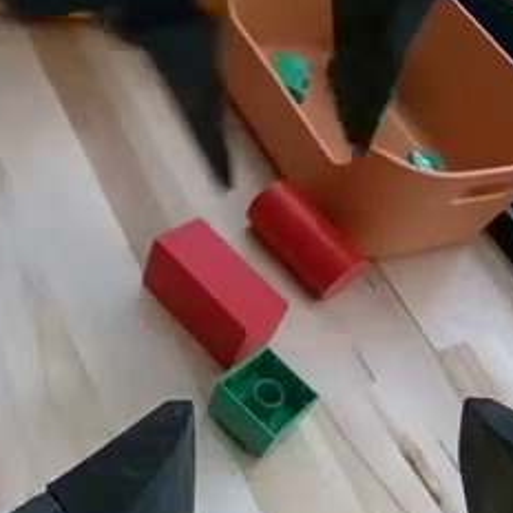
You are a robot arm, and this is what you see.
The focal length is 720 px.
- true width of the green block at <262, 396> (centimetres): 3.6
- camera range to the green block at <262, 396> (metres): 0.304
